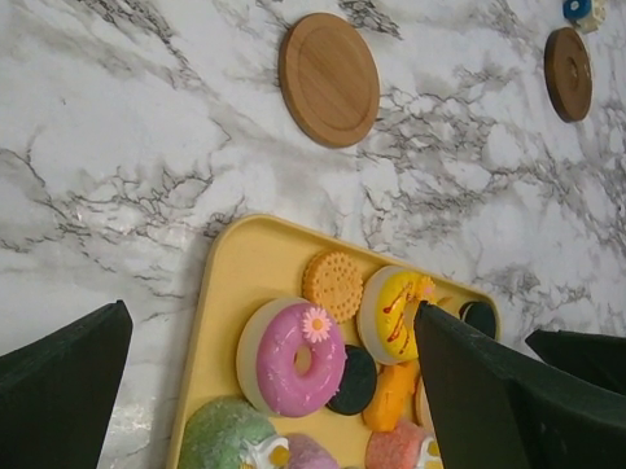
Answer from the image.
### Depth of point (249, 31) from the viewer? Tell me briefly.
Approximately 310 millimeters.

### quick check: point (148, 381) or point (228, 97) closer to cam? Tell me briefly.
Looks like point (148, 381).

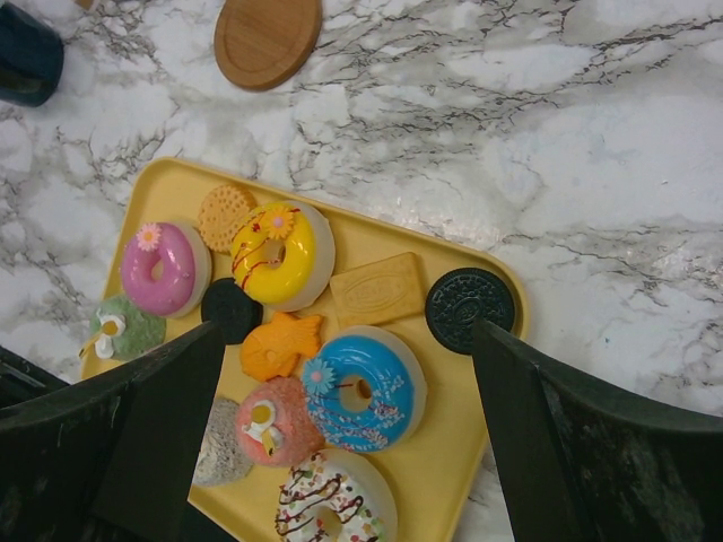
### Depth of point (313, 491) from the viewer? Tell me briefly.
Approximately 237 millimeters.

### quick check: point (581, 265) or point (377, 273) closer to cam? Tell me briefly.
Looks like point (581, 265).

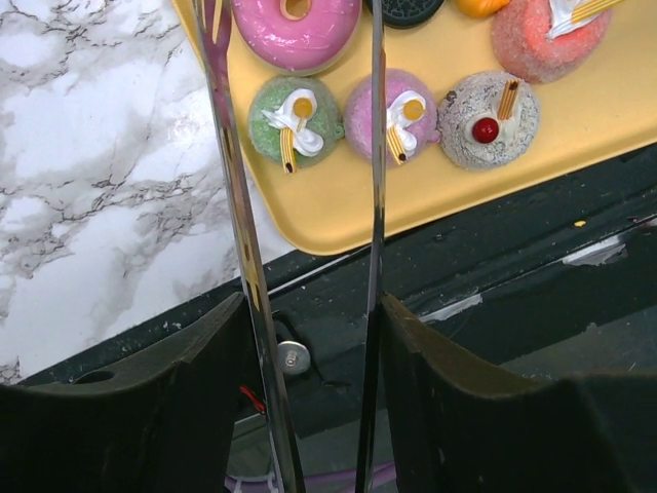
### Depth of point (593, 40) from the viewer? Tell me briefly.
Approximately 200 millimeters.

### quick check: point (228, 451) or point (242, 54) closer to cam? Tell me briefly.
Looks like point (228, 451).

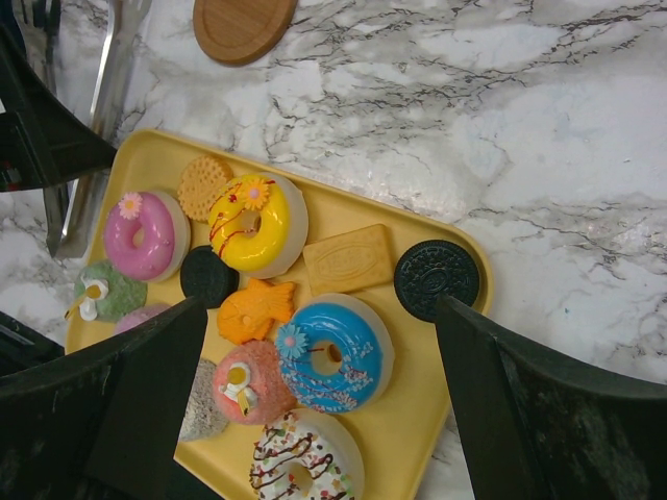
### Depth of point (582, 266) from the viewer? Tell me briefly.
Approximately 207 millimeters.

### quick check: point (105, 82) or point (286, 285) closer to cam? Tell me briefly.
Looks like point (286, 285).

